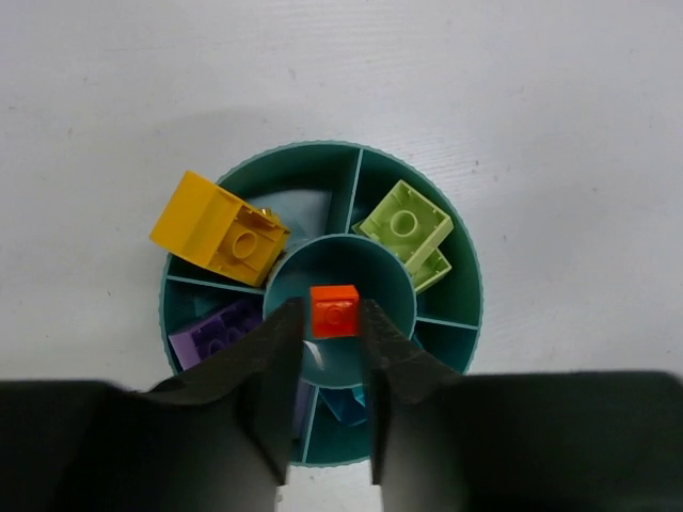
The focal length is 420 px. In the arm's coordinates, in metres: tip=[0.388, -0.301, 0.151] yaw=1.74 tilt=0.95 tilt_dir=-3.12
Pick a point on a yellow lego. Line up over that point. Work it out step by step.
Yellow lego: pixel (207, 226)
Spot straight below the gripper: (328, 307)
Gap right in the image ≈ -0.044 m
Gap up in the image ≈ 0.031 m
Image right, in the arm's axes = (cos(yaw), sin(yaw)) = (cos(1.74), sin(1.74)) = (-0.168, 0.986)
Image up, in the arm's axes = (-sin(yaw), cos(yaw)) = (-0.986, -0.168)
Move = gap right × image right + gap up × image up = -0.044 × (-0.168, 0.986) + 0.031 × (-0.986, -0.168) = (-0.023, -0.049) m
Target = tip + move = (0.388, -0.301) + (-0.023, -0.049) = (0.365, -0.350) m
Length of the move = √((-0.023)² + (-0.049)²) = 0.054 m
Lined up before the move (within 0.02 m)? 0.054 ≥ 0.02, so no
